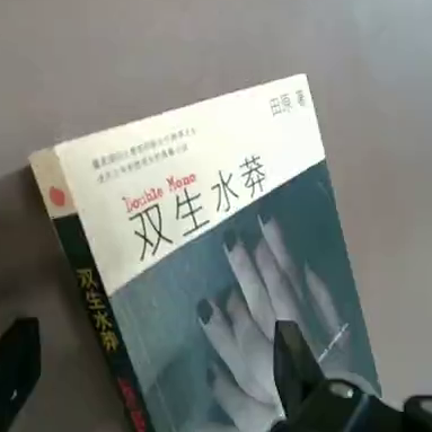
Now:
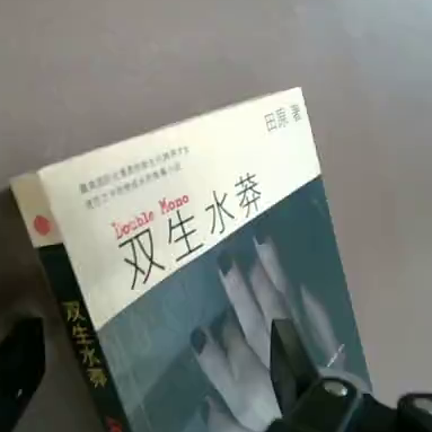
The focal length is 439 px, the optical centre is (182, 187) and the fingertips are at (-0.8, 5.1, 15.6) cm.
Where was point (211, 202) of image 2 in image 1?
[217, 181]
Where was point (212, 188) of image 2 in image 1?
[218, 168]
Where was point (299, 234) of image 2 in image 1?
[303, 215]
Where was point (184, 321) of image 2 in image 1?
[191, 292]
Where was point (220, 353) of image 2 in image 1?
[225, 325]
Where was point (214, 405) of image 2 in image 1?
[219, 371]
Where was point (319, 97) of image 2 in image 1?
[324, 84]
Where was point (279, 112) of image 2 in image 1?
[283, 97]
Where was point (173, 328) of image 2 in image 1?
[180, 298]
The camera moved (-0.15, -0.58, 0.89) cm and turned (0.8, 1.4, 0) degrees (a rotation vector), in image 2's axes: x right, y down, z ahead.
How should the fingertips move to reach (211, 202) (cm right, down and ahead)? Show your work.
Same point in image 1: (217, 181)
Lens distortion: small
With the camera's turn undone = (217, 181) rotated by (-0.8, -1.4, 0) degrees = (206, 187)
Shift in y = 187 - 202 = -15 px
Pixels from centre = 187 - 187 = 0 px
Depth = (focal length * move down - pixels from centre * move ahead) / shift = (439 * (-0.58) - 0 * 0.89) / (-15) = (-254.62 - 0) / (-15) = -254.62 / (-15) = 17.0 cm
Right of the camera = (x - centre x) * depth / focal length = (211 - 182) * 17.0 / 439 = 1.1 cm
Down from the camera = (y - centre y) * depth / focal length = (202 - 187) * 17.0 / 439 = 0.6 cm
From the fingertips = (right, down, depth) - fingertips = (1.1, 0.6, 17.0) - (-0.8, 5.1, 15.6) = (1.9, -4.5, 1.4) cm
If I closed now, would that point be between the fingertips? no
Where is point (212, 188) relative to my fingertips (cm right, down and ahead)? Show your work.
Same point in image 1: (218, 168)
Lens distortion: small
With the camera's turn undone = (218, 168) rotated by (-0.8, -1.4, 0) degrees = (207, 174)
Shift in y = 174 - 188 = -14 px
Pixels from centre = 174 - 187 = -13 px
Depth = (focal length * move down - pixels from centre * move ahead) / shift = (439 * (-0.58) - (-13) * 0.89) / (-14) = (-254.62 - (-11.57)) / (-14) = -243.05 / (-14) = 17.4 cm
Right of the camera = (x - centre x) * depth / focal length = (212 - 182) * 17.4 / 439 = 1.2 cm
Down from the camera = (y - centre y) * depth / focal length = (188 - 187) * 17.4 / 439 = 0.0 cm
From the fingertips = (right, down, depth) - fingertips = (1.2, 0.0, 17.4) - (-0.8, 5.1, 15.6) = (2.0, -5.1, 1.8) cm
If I closed now, would that point be between the fingertips? no
